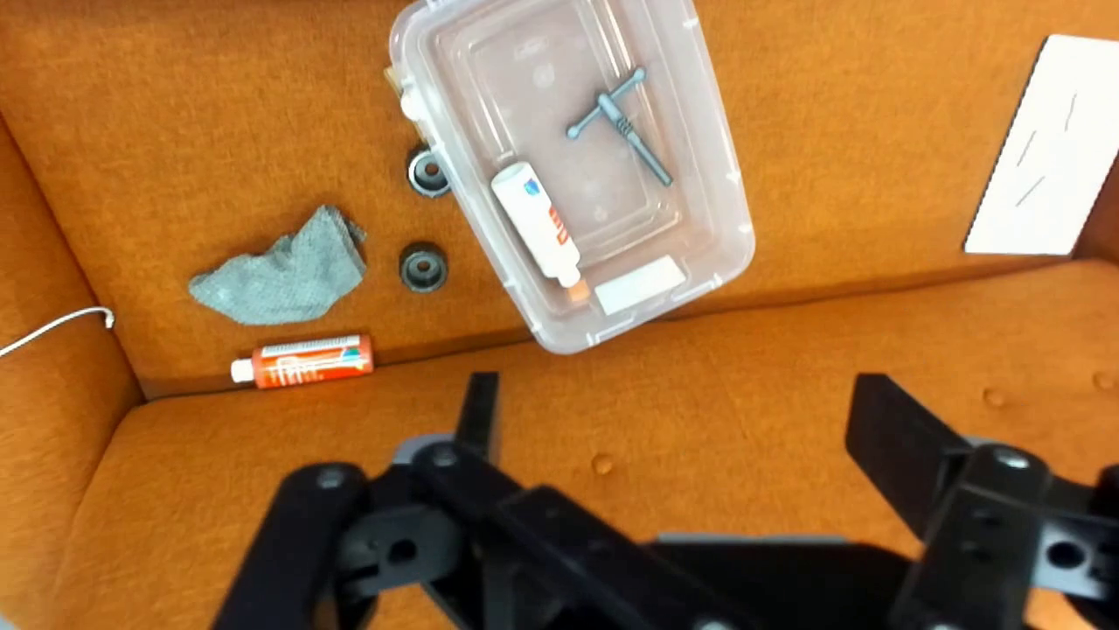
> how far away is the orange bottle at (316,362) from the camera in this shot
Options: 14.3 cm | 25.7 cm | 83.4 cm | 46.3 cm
83.4 cm
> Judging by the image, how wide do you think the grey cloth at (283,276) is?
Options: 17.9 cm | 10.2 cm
10.2 cm
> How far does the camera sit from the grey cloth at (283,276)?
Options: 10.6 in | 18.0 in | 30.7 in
30.7 in
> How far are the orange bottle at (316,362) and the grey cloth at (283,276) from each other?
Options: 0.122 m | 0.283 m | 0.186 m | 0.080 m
0.122 m
